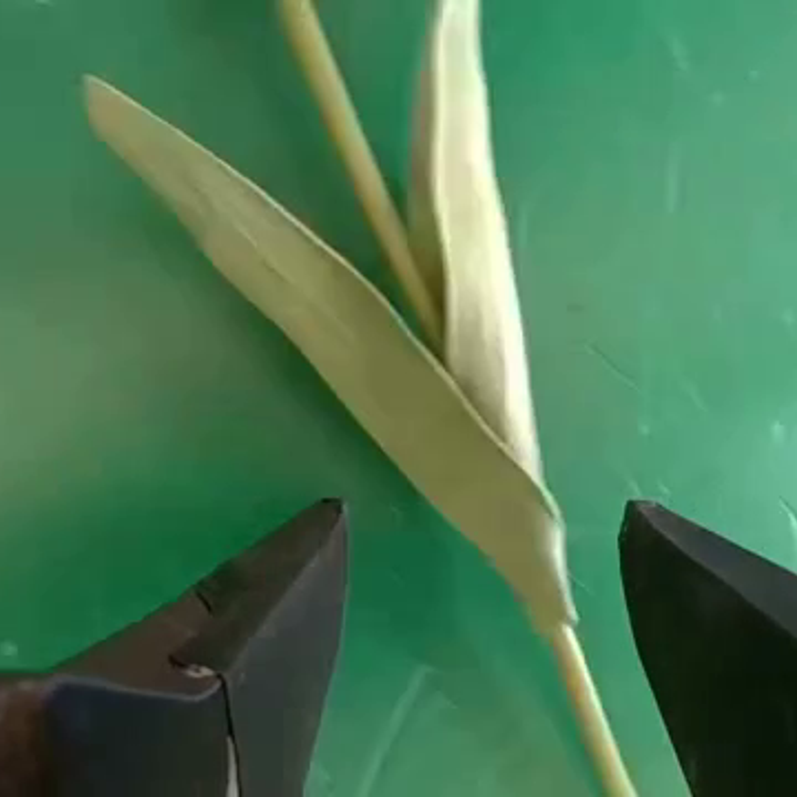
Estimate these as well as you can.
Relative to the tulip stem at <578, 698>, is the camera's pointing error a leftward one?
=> yes
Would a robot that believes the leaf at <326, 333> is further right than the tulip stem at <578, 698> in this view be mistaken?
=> yes
